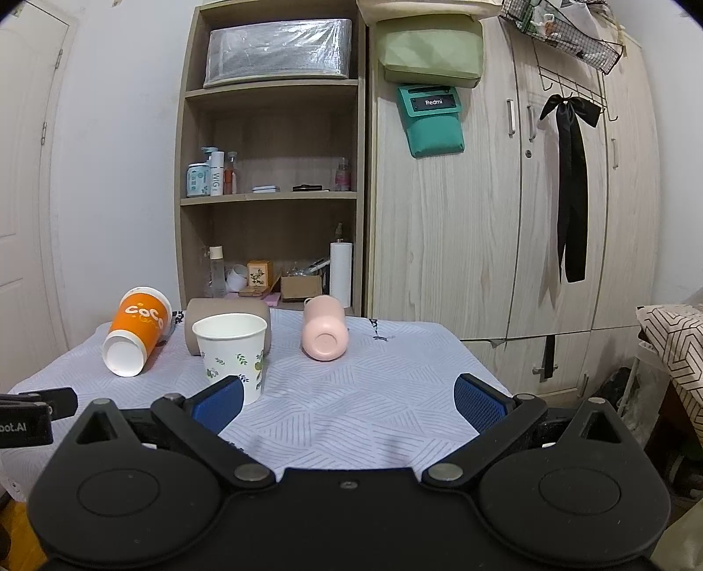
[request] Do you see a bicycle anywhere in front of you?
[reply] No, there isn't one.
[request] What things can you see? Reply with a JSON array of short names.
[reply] ["orange paper cup", "white paper cup with leaf print", "pink bottle-like object", "brown cylinder", "patterned tablecloth", "open shelves", "pale wood-grain cupboards", "green bag", "teal pouch", "black ribbon", "wire basket", "white door"]
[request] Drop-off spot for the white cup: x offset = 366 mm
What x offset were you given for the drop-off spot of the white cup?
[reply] The x offset I was given is 366 mm.
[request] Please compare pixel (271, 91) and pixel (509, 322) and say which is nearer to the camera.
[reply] pixel (271, 91)
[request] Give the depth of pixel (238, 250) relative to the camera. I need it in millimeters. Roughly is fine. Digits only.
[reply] 1034
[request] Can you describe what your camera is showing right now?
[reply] My gripper is facing a table with a patterned cloth holding paper cups and a pink bottle-like object, with open shelves and pale wood-grain cupboards behind it.
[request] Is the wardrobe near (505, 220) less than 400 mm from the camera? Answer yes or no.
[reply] no
